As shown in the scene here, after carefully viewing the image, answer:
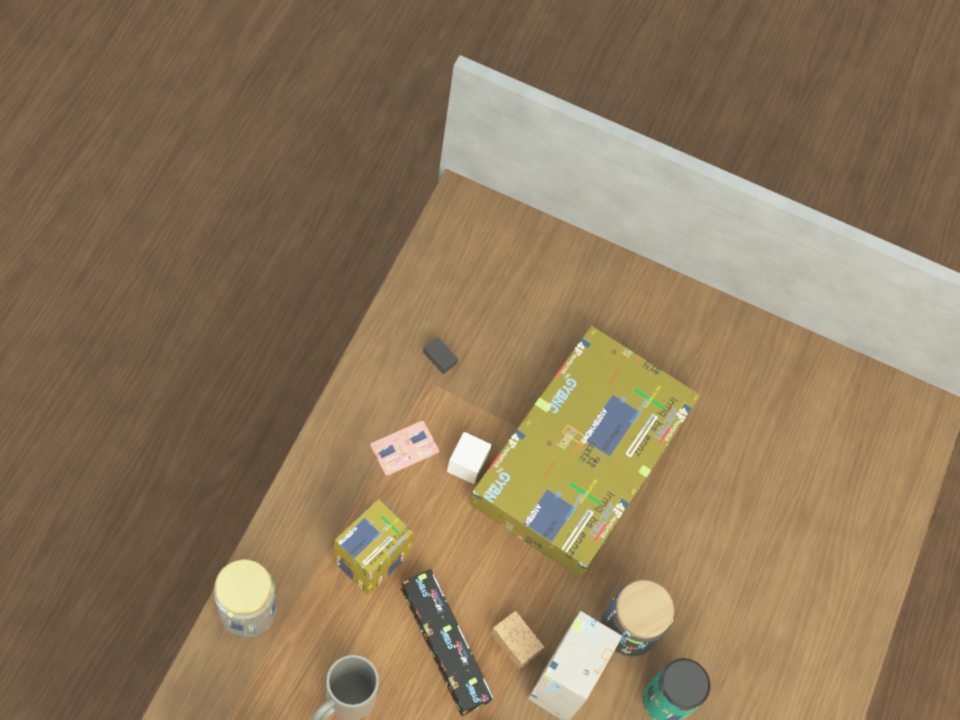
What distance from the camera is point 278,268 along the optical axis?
2932 millimetres

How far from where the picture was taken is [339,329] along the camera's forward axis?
2890 millimetres

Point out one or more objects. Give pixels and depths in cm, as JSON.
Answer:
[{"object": "block", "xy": [440, 355], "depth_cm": 212.4}, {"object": "box", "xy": [446, 642], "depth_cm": 192.9}]

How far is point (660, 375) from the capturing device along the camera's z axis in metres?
2.096

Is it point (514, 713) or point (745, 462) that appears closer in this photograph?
point (514, 713)

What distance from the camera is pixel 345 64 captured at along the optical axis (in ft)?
10.343

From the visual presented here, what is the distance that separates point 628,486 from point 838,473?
34.0 cm

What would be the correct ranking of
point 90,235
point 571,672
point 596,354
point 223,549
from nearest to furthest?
point 571,672 < point 596,354 < point 223,549 < point 90,235

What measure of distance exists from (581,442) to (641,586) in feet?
0.773

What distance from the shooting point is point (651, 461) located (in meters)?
2.039

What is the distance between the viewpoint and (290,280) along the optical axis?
9.593 ft

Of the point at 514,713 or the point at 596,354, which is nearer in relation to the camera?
the point at 514,713

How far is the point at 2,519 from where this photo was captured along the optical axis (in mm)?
2664

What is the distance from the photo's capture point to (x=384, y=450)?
207.2 cm

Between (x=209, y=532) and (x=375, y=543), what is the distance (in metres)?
0.877

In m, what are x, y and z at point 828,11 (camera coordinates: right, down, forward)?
(0.811, -0.811, 3.346)

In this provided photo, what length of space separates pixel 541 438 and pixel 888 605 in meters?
0.551

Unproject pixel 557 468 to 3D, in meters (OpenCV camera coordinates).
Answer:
(0.109, 0.152, 2.021)
